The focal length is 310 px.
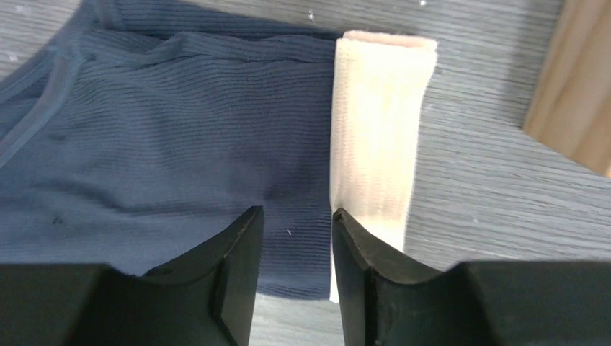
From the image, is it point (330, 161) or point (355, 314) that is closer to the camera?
point (355, 314)

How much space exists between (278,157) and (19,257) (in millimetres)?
158

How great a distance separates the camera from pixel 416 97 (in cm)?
12.8

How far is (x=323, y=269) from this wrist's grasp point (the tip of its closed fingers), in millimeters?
40

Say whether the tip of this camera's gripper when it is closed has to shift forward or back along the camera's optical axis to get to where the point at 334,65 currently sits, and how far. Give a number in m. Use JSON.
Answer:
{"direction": "back", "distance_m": 0.020}

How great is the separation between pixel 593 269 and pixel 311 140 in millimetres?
117

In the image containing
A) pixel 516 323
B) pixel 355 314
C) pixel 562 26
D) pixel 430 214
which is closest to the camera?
pixel 516 323

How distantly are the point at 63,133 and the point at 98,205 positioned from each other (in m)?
0.039

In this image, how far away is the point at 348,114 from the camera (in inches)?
5.20

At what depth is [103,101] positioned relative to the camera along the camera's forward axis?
0.140 metres

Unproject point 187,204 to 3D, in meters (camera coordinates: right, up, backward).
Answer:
(-0.059, -0.014, -0.162)

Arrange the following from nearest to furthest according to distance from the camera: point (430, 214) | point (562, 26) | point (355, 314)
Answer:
1. point (355, 314)
2. point (562, 26)
3. point (430, 214)

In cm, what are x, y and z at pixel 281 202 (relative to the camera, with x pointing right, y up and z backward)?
(-1.0, -1.3, -15.9)

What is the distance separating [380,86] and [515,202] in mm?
98

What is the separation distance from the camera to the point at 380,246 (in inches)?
3.77

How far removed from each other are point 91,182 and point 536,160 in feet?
0.723

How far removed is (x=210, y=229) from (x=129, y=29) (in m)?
0.100

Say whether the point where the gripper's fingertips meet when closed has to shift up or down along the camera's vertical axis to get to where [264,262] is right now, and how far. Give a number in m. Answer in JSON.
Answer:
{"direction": "down", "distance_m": 0.029}

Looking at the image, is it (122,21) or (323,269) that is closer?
(122,21)

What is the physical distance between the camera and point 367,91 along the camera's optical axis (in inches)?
5.02

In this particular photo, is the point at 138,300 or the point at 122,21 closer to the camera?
the point at 138,300

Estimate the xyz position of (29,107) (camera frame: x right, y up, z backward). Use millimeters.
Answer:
(-127, 33, -143)

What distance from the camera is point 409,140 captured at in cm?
13.7

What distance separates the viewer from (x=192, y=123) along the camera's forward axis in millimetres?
144

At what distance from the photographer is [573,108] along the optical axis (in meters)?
0.112

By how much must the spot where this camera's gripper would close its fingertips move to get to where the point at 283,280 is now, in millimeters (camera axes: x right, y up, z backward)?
(-7, -39, -23)

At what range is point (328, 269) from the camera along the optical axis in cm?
16.9
